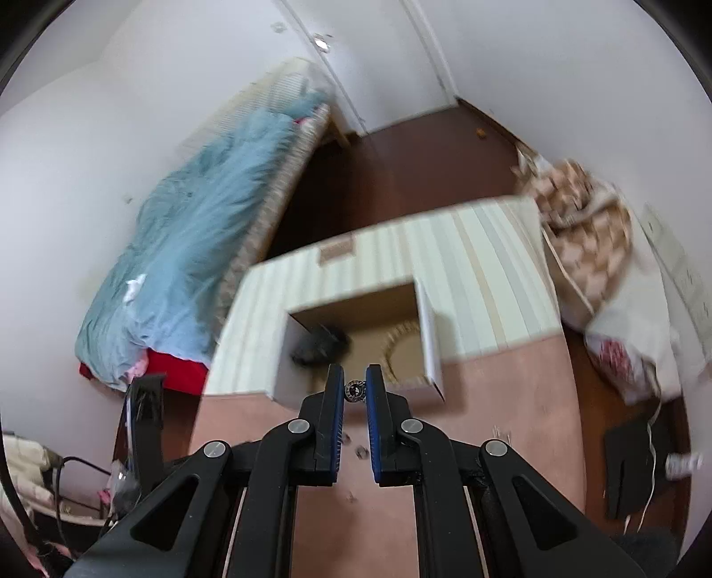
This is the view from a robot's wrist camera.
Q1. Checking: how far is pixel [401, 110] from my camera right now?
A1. 190.3 cm

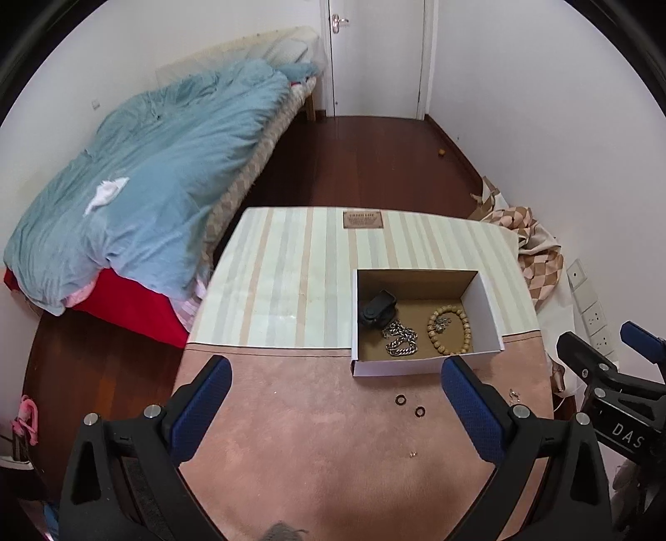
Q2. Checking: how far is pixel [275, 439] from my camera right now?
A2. 26.4 cm

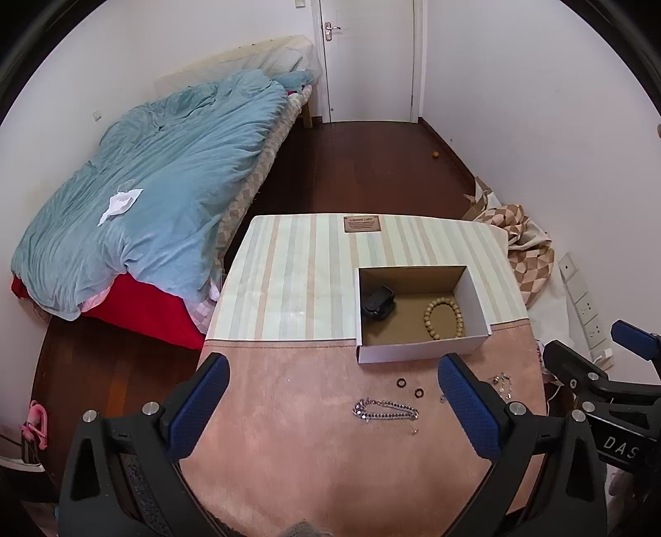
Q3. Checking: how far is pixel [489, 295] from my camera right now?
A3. 39.7 cm

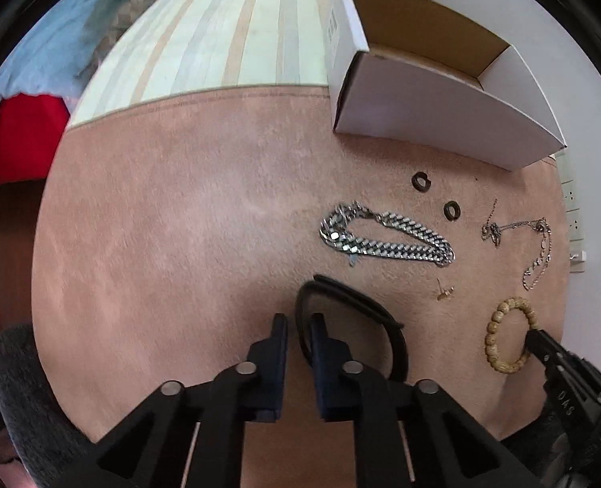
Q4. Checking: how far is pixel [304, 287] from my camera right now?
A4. 13.1 cm

